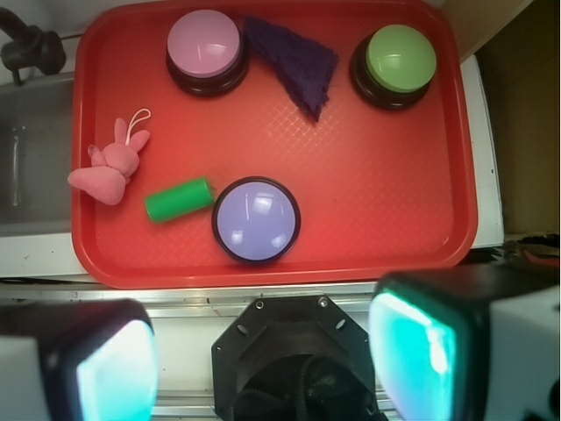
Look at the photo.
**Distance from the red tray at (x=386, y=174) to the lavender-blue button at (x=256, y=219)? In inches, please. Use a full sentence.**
In the real scene, the lavender-blue button at (x=256, y=219) and the red tray at (x=386, y=174) are separated by 6.3 inches, point to point.

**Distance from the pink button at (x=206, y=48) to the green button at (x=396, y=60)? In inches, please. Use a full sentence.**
In the real scene, the green button at (x=396, y=60) and the pink button at (x=206, y=48) are separated by 7.9 inches, point to point.

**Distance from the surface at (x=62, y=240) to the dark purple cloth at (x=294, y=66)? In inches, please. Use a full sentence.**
In the real scene, the dark purple cloth at (x=294, y=66) and the surface at (x=62, y=240) are separated by 12.7 inches, point to point.

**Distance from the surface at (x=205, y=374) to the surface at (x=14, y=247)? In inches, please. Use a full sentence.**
In the real scene, the surface at (x=14, y=247) and the surface at (x=205, y=374) are separated by 10.4 inches, point to point.

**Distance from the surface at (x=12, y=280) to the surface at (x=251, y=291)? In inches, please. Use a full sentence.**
In the real scene, the surface at (x=251, y=291) and the surface at (x=12, y=280) are separated by 11.0 inches, point to point.

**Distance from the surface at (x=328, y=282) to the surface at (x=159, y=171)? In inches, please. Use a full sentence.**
In the real scene, the surface at (x=159, y=171) and the surface at (x=328, y=282) are separated by 8.7 inches, point to point.

